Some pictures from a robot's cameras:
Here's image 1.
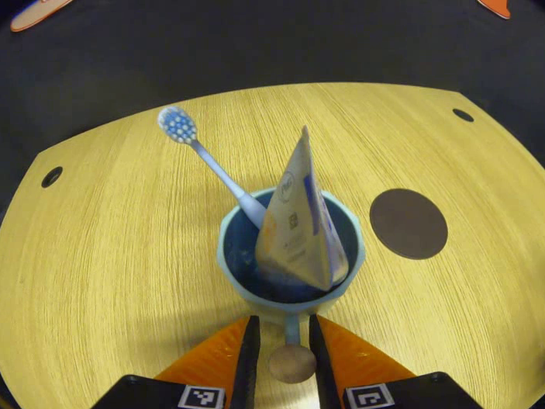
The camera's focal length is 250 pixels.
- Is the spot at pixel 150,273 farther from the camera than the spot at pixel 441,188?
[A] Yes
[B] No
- B
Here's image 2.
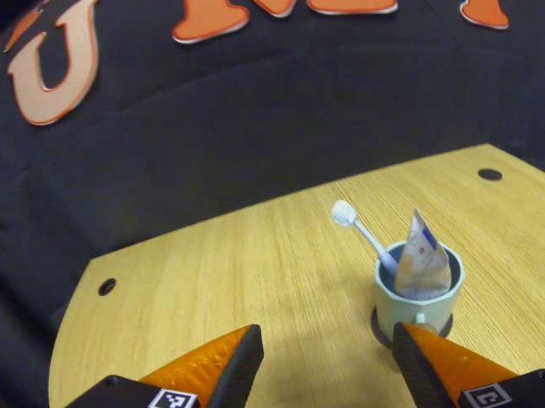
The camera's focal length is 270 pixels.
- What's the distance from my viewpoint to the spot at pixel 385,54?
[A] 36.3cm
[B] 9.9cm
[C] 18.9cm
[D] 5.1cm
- A
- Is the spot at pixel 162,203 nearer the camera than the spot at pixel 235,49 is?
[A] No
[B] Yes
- A
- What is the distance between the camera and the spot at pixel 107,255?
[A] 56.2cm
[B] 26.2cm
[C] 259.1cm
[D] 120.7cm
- A
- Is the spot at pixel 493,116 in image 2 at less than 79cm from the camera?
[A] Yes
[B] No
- A
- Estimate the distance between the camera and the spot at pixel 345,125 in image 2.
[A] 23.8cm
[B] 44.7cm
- B
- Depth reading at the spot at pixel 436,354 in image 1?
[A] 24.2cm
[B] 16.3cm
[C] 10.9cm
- B
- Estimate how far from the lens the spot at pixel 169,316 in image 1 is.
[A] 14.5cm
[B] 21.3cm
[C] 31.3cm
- B
